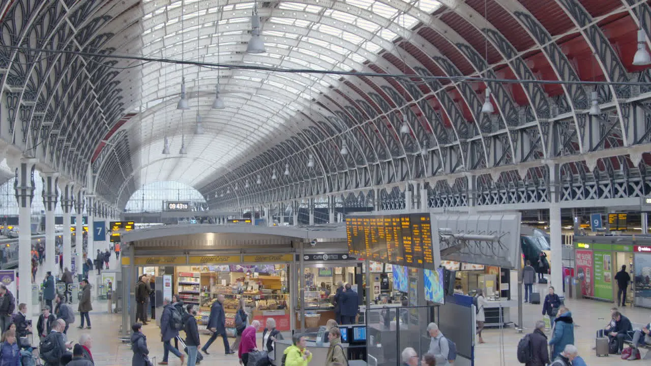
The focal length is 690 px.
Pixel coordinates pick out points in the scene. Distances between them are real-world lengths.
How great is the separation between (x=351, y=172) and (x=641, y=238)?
34.8 meters

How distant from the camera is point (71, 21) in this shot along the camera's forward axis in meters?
26.3

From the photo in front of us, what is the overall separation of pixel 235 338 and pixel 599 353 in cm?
1105

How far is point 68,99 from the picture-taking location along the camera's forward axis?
34312mm

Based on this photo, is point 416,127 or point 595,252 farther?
point 416,127

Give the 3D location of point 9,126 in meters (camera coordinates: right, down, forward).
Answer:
(-11.35, -2.02, 24.62)

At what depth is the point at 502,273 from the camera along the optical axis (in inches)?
1057

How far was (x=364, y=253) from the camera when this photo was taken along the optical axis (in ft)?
65.8

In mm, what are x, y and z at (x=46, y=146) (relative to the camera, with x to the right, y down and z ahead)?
(-12901, -1682, 31703)

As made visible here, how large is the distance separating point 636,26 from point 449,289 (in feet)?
49.8

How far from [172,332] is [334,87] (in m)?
35.4

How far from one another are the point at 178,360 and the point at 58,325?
5.34 meters

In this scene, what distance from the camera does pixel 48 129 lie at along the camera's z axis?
31156 mm

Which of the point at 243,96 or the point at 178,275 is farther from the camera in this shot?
the point at 243,96

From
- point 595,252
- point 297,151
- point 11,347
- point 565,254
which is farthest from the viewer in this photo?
point 297,151

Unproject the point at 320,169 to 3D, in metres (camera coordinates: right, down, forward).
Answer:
(-0.49, -1.42, 69.62)

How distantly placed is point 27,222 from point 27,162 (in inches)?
94.3

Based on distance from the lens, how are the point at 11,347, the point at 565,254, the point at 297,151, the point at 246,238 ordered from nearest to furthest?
the point at 11,347 → the point at 246,238 → the point at 565,254 → the point at 297,151

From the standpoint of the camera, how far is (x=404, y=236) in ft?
54.0

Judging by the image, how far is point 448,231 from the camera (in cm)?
1669

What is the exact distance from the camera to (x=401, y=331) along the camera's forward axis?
15641 mm

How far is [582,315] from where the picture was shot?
27406mm
